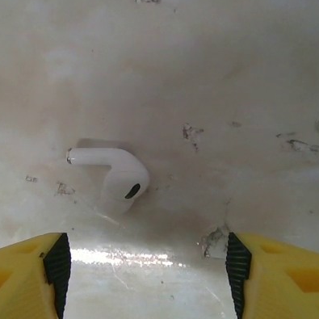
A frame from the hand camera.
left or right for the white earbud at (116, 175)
Left.

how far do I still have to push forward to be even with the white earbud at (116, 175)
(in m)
0.033 meters.

